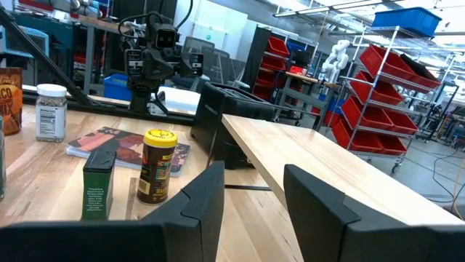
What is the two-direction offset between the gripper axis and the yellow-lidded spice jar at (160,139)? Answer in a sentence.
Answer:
To line the gripper up with the yellow-lidded spice jar at (160,139) in its own frame, it should move 11.6 cm to the left and 7.1 cm down.
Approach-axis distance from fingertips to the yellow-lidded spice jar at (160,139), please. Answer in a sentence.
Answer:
Only counting the approach direction, the yellow-lidded spice jar at (160,139) is forward of the fingertip plane by 21.4 cm.
